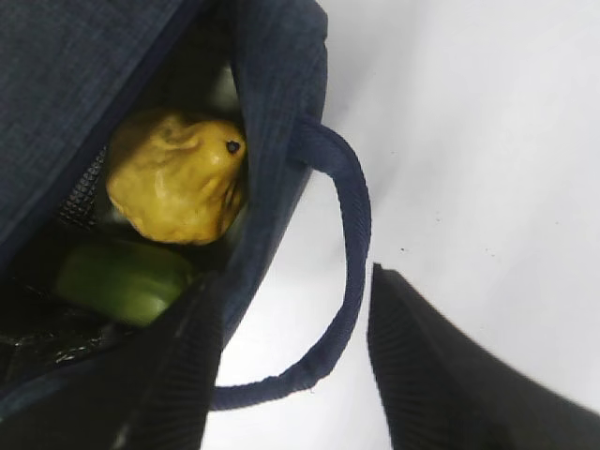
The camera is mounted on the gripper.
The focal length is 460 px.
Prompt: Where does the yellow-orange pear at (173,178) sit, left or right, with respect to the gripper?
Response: left

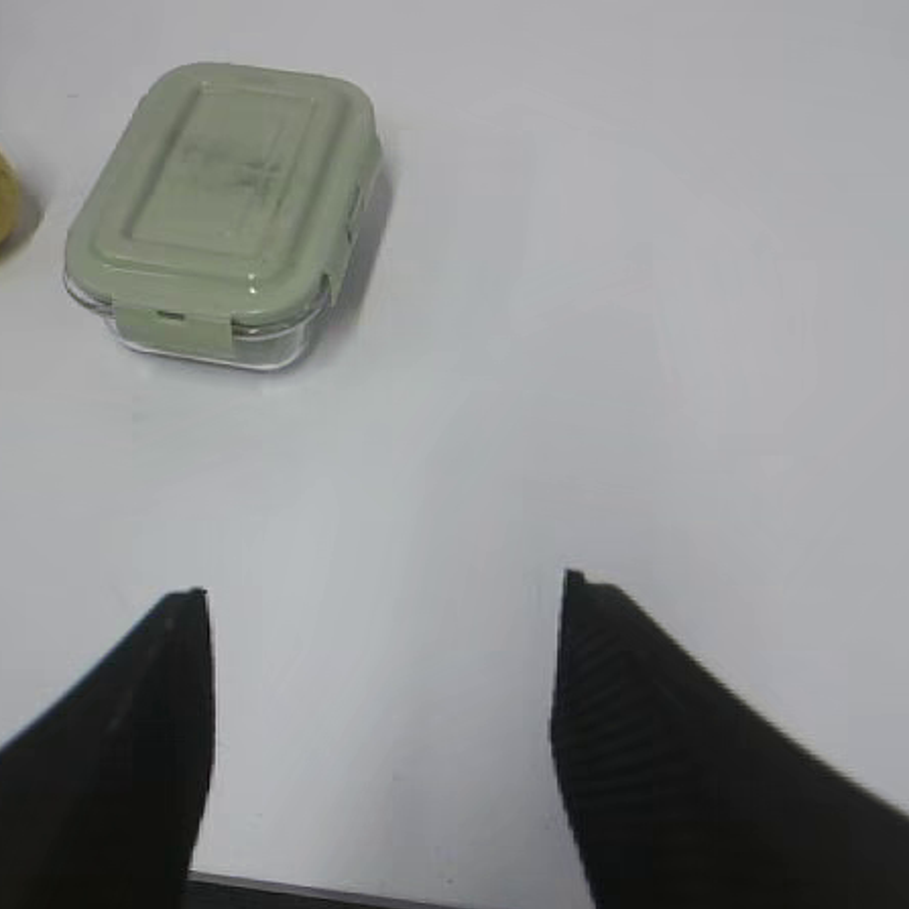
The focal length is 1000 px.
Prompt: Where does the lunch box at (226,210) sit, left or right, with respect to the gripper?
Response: left

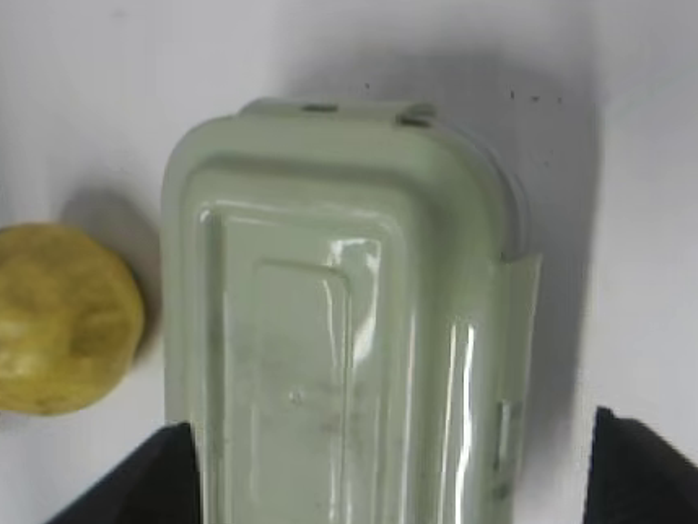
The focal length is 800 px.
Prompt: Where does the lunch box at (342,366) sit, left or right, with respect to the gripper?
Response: left

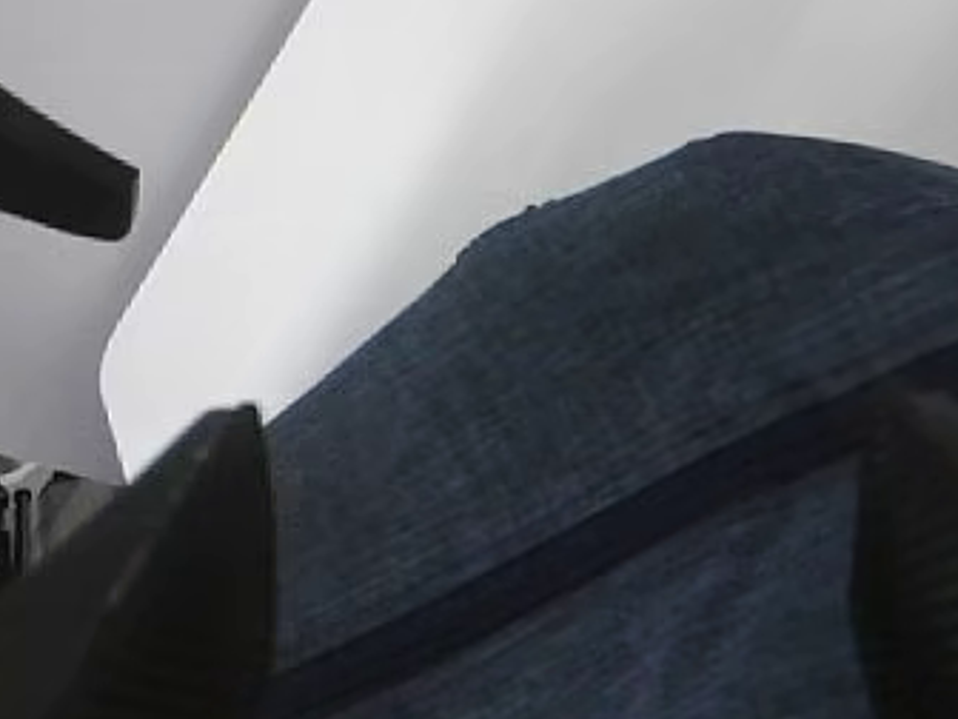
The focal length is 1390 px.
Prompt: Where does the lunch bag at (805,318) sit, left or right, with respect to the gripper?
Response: right

